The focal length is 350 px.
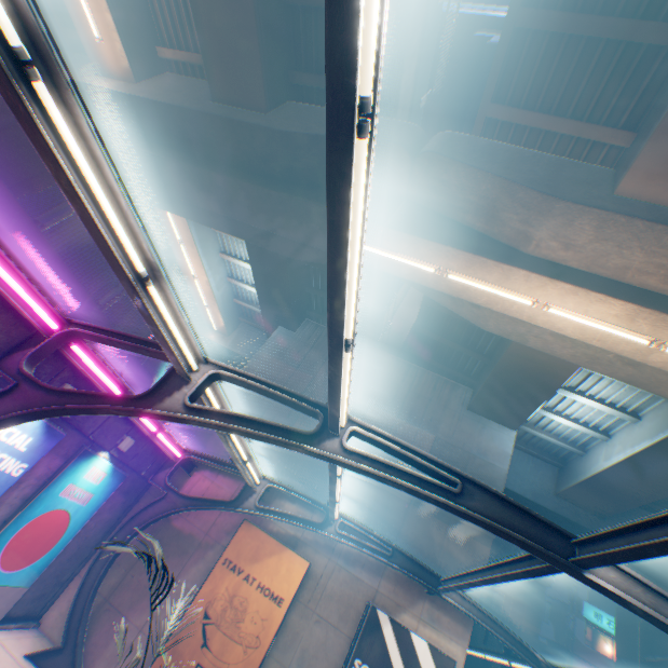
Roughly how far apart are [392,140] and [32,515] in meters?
13.6

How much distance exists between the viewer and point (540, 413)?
15.8 m

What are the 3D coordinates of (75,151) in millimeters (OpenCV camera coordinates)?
(-2482, -1746, 3276)

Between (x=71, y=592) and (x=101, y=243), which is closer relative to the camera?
(x=101, y=243)

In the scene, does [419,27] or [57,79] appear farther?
[419,27]

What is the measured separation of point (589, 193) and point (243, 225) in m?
10.4

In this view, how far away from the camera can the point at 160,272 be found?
4648 mm

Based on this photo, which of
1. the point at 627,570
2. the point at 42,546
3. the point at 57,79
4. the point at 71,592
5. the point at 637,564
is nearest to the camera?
the point at 57,79

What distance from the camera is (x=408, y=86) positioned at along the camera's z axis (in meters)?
9.87

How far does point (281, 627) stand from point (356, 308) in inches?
474

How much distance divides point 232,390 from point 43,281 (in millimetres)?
9649

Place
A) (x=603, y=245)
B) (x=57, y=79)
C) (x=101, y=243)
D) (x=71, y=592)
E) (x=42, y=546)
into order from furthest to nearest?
(x=71, y=592) > (x=42, y=546) > (x=603, y=245) > (x=101, y=243) > (x=57, y=79)

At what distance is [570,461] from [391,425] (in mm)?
9178

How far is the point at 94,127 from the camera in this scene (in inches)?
512

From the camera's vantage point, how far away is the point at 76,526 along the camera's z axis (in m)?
10.5

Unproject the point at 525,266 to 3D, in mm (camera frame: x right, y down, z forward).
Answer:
(4511, -1606, 8214)

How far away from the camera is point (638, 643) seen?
47.7 feet

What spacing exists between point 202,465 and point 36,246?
392 inches

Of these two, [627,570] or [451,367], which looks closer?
[627,570]

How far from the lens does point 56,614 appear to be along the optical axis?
10903 millimetres

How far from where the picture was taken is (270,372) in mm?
16609

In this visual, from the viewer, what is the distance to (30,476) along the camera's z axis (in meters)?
8.64

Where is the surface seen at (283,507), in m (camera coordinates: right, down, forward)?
(-1.91, 6.51, 12.93)
